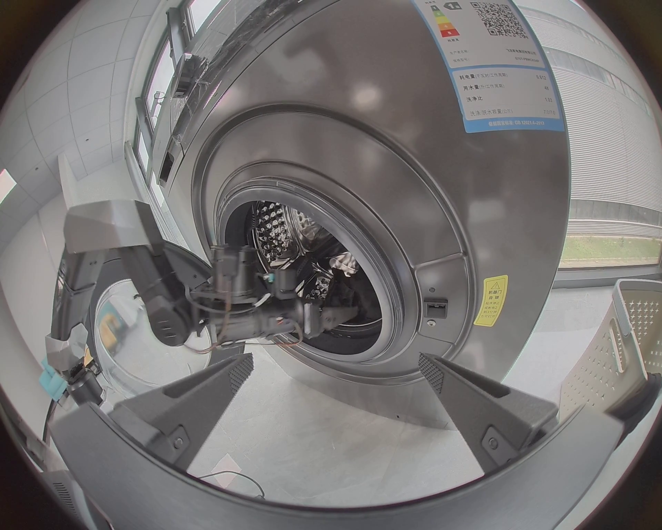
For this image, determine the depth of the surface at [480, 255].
Around 0.102 metres.
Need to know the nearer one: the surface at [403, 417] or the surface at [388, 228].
Going with the surface at [388, 228].
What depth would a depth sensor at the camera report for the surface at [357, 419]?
Roughly 0.428 metres.
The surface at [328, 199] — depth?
The camera is 0.146 metres from the surface at [328, 199].
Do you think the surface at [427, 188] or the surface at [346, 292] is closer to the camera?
It looks like the surface at [427, 188] is nearer.
